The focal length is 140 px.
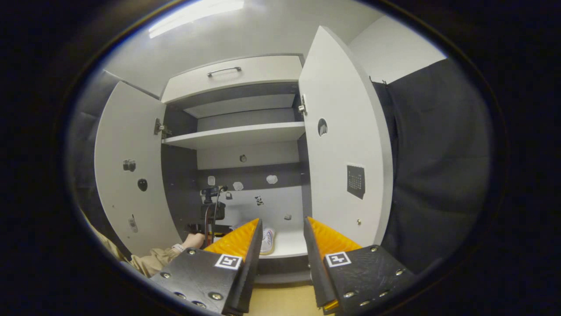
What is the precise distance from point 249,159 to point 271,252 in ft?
1.44

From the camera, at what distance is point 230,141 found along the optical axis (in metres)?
0.48

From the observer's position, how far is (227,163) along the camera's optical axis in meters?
0.61

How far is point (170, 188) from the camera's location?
0.37 metres

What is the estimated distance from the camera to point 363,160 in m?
0.13

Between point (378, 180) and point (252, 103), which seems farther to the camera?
point (252, 103)

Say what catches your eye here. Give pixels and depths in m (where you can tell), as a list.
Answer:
- sleeve [149, 261]
- handle [224, 70]: 0.337 m

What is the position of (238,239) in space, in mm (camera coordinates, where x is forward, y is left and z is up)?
(95, 36, -73)

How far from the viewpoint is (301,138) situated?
50.7 cm

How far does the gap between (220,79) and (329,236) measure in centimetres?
48.9

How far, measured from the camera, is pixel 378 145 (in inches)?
4.16

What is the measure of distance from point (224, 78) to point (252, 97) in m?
0.14

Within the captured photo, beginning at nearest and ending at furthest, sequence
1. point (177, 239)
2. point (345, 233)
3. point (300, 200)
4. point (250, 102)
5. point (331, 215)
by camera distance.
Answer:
point (345, 233) → point (331, 215) → point (177, 239) → point (250, 102) → point (300, 200)

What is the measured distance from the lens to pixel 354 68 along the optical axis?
107 millimetres

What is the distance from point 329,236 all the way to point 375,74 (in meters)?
1.38

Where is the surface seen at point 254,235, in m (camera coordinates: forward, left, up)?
(0.106, 0.024, -0.073)

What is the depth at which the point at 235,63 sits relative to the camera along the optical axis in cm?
33.9

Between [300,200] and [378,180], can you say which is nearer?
[378,180]
